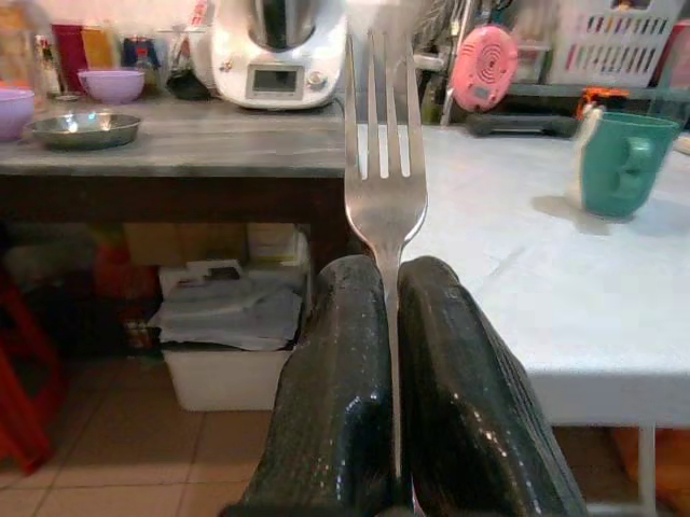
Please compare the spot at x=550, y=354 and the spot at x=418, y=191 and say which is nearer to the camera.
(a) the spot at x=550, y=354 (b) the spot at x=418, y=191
(b)
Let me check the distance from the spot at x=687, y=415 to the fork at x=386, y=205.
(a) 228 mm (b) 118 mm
(a)
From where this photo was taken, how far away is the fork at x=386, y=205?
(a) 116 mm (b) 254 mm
(a)
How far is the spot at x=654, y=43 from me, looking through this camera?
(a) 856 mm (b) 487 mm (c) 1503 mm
(a)
